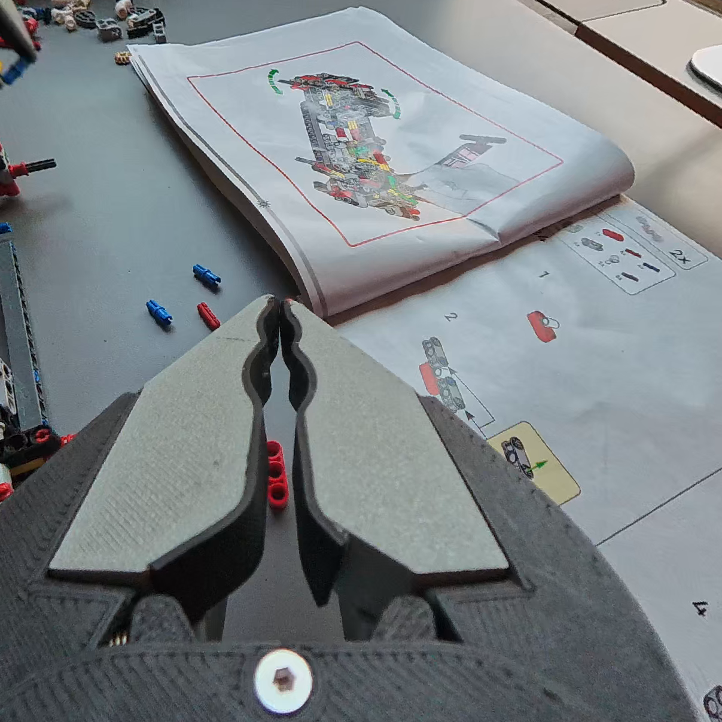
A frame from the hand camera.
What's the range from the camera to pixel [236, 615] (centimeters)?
Roughly 14.7 cm.
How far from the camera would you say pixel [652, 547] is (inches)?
Roughly 7.2 in.
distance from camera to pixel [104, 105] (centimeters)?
Roughly 28.6 cm.
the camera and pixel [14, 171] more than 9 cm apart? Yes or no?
Yes.
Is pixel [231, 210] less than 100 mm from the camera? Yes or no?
No.
